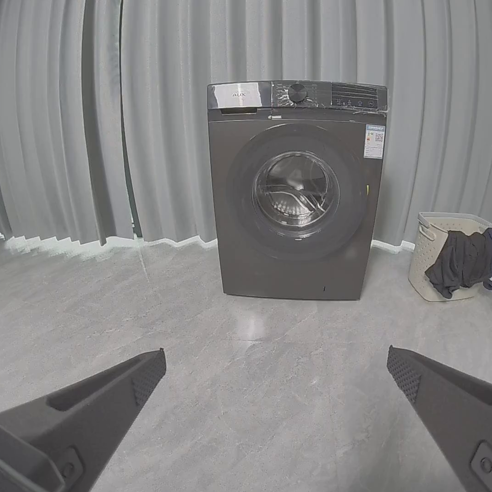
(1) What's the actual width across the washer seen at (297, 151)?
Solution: 58.4 cm
